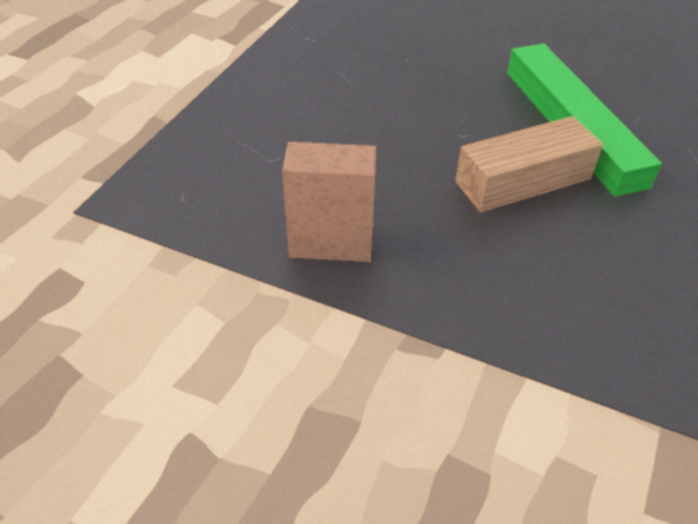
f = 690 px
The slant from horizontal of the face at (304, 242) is 90 degrees.
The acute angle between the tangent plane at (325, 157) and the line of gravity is 90 degrees.
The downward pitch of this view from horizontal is 47 degrees.
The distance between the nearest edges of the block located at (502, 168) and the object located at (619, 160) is 0.4 cm.
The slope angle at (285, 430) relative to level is 0 degrees.
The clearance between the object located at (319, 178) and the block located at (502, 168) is 5.8 cm.
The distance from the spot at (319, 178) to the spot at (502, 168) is 10.1 cm.
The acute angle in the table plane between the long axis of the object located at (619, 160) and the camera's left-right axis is 72 degrees.
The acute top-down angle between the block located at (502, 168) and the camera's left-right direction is 23 degrees.
